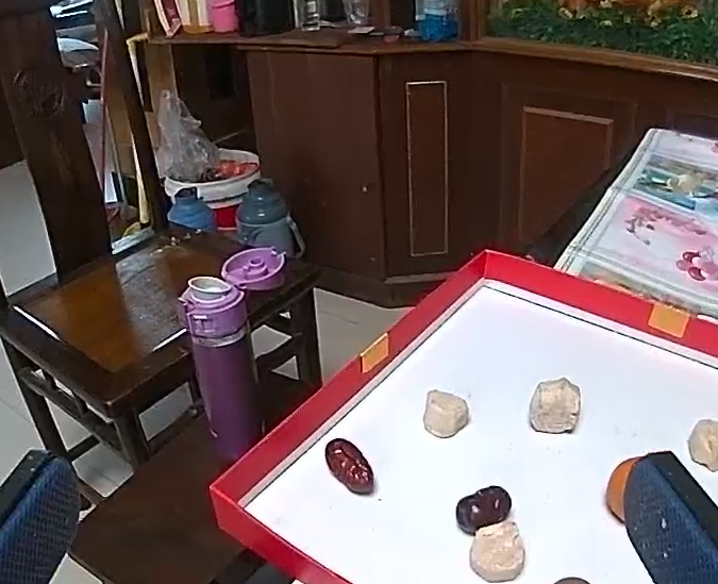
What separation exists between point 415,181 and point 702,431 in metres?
1.445

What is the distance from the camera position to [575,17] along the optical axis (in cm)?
140.4

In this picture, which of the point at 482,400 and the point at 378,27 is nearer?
the point at 482,400

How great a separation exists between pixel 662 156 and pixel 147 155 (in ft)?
2.958

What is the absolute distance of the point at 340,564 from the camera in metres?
0.269

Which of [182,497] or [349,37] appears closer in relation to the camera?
[182,497]

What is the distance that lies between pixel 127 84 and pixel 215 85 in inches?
40.88

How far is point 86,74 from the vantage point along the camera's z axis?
310.7 cm

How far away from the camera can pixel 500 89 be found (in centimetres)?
154.5

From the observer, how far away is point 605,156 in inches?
57.66

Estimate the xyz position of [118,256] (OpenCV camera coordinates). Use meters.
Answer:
(-0.437, -0.062, 1.140)

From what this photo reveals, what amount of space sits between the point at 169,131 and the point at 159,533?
58.53 inches

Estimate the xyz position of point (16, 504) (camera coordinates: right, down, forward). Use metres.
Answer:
(-0.052, 0.033, 0.086)

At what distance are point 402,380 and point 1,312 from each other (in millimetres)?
871

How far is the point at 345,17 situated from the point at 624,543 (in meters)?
1.769

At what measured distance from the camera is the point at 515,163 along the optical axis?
5.286 ft

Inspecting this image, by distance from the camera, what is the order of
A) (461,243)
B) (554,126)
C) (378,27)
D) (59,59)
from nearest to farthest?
(59,59) → (554,126) → (378,27) → (461,243)

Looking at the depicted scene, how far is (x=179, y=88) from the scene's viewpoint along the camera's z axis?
2010 mm

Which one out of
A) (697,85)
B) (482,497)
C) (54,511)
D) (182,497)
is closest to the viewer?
(54,511)

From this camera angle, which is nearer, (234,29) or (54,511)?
(54,511)

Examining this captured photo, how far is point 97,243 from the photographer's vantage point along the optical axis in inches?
43.40

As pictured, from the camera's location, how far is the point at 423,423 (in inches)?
13.27

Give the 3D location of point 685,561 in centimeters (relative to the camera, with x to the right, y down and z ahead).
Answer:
(5.0, 4.2, 8.6)
